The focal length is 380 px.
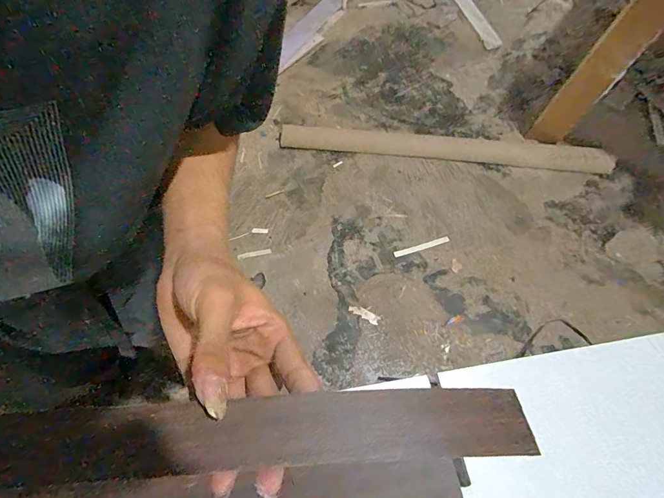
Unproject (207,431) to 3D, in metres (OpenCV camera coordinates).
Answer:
(-0.064, 0.093, 0.192)

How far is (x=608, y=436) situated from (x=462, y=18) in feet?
5.872

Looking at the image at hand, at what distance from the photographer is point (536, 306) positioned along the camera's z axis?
52.15 inches

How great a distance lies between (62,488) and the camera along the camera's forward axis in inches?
25.38

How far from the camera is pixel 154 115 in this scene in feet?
0.849

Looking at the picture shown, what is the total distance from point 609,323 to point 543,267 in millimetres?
249

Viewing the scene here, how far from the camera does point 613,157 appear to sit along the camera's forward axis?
150.9cm

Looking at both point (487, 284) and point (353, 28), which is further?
point (353, 28)

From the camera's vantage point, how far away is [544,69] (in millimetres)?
1678

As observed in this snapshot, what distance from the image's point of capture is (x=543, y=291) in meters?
1.345

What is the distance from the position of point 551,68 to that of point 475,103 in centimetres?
33.4

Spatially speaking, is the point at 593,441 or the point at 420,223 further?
the point at 420,223

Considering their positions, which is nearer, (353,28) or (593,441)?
(593,441)

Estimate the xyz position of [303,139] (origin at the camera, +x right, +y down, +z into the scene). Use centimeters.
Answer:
(-12.0, -45.1, 156.5)

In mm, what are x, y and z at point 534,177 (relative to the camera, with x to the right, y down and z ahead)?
(761, -270, 1507)

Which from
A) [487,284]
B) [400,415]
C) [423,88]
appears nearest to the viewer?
[400,415]

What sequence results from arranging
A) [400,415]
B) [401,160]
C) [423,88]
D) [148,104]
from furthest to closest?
[423,88] > [401,160] > [400,415] > [148,104]

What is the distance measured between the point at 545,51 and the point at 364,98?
2.638 feet

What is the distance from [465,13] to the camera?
1.838 meters

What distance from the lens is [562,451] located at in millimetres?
752

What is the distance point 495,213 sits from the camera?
143.9 centimetres

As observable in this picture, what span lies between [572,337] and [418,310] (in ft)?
1.565

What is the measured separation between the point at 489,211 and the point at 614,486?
922 millimetres
